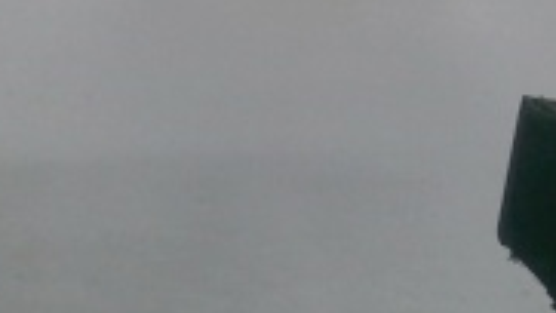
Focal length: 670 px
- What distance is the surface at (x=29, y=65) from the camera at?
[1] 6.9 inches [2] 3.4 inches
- 1
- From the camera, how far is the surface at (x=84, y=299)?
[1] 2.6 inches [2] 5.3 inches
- 2
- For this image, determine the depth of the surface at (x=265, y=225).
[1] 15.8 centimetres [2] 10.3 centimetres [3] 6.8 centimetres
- 1
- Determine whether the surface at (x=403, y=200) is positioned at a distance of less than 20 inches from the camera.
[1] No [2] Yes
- 2
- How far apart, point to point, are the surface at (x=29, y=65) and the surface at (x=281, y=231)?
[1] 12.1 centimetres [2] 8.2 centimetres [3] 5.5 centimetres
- 2
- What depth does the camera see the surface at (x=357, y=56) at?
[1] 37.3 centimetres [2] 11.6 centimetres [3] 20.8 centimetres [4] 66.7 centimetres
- 3
